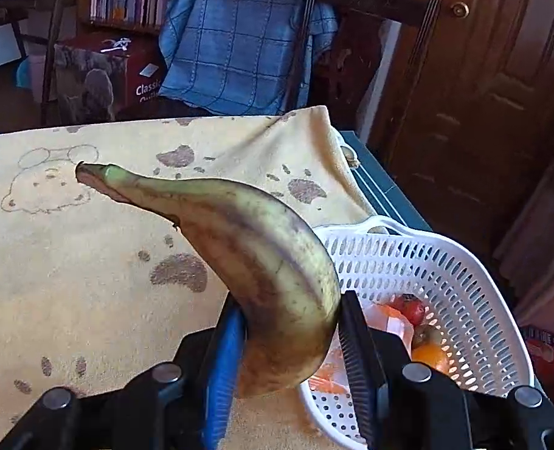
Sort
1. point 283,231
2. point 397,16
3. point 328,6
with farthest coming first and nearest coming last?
point 328,6, point 397,16, point 283,231

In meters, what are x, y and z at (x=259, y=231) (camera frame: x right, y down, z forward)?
(-0.005, 0.002, 0.102)

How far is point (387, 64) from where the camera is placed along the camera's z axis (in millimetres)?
1352

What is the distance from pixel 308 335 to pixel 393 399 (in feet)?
0.12

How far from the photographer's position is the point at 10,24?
2.07 meters

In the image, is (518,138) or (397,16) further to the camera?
(518,138)

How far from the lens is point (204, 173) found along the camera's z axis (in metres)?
0.40

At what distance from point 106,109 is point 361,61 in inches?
41.58

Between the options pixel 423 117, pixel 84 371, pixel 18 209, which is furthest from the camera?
pixel 423 117

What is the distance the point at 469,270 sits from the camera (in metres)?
0.27

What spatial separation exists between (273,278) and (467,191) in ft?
5.30

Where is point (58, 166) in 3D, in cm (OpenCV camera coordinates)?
(-23.5, -6.0, 35.0)

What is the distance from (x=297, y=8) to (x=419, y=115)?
2.258ft

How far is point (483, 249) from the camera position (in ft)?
4.92

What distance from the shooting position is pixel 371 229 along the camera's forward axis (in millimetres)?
274

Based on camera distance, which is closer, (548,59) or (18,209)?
(18,209)

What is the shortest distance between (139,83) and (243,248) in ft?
4.92

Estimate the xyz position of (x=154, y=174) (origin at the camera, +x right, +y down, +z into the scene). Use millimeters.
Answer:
(-130, -53, 379)

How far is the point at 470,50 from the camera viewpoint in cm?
117.8

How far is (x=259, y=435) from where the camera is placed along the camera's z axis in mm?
213

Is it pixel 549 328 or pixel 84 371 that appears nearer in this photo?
pixel 84 371

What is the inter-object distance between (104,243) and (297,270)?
0.25 metres

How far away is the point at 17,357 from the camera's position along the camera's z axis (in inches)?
8.15
